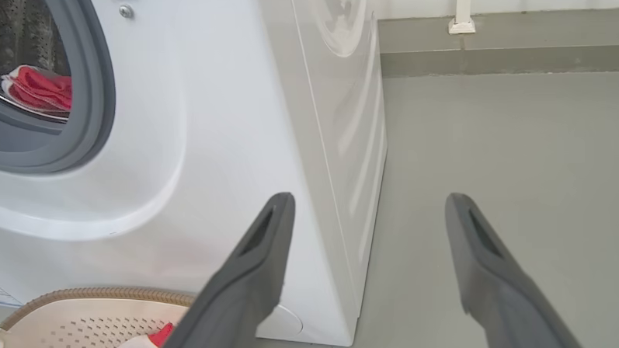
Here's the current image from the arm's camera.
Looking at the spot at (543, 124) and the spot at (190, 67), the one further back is the spot at (543, 124).
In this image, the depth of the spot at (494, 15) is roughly 99.4 centimeters.
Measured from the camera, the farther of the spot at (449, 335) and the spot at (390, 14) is the spot at (390, 14).
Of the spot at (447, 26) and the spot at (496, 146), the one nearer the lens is the spot at (496, 146).
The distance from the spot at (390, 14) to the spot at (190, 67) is 93.4 centimeters.
